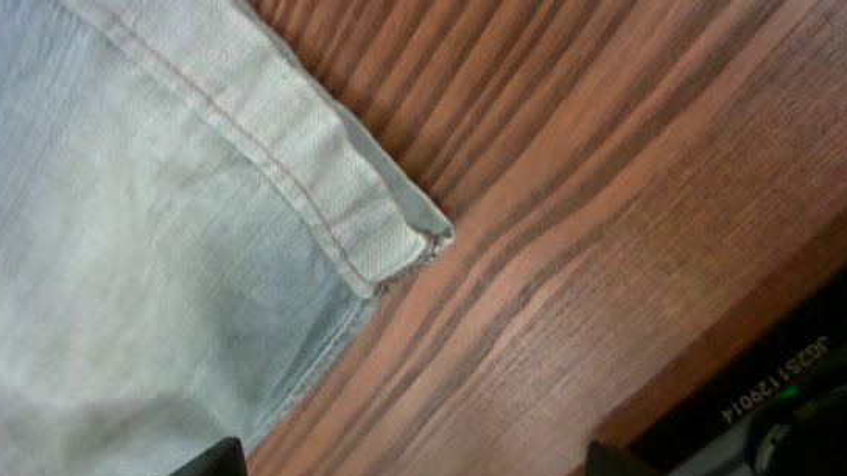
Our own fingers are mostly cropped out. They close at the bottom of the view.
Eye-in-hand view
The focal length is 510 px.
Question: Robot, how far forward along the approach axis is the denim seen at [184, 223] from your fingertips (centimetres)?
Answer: 9.1 centimetres forward.

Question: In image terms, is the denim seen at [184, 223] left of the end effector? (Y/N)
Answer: Y

